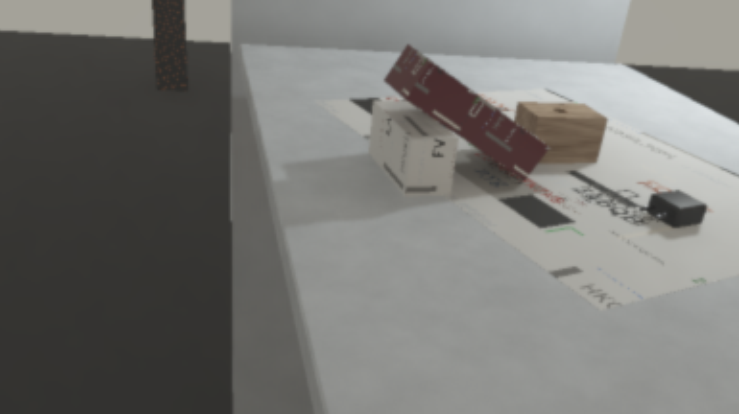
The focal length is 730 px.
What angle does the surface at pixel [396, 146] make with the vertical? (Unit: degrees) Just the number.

0

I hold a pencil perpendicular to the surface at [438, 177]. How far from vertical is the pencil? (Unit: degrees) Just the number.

90

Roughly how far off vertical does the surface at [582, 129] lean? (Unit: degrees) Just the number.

0

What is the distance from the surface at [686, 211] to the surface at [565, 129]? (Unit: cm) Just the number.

17.2

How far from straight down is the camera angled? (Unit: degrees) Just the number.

66

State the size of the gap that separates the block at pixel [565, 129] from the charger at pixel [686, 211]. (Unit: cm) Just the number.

12.1

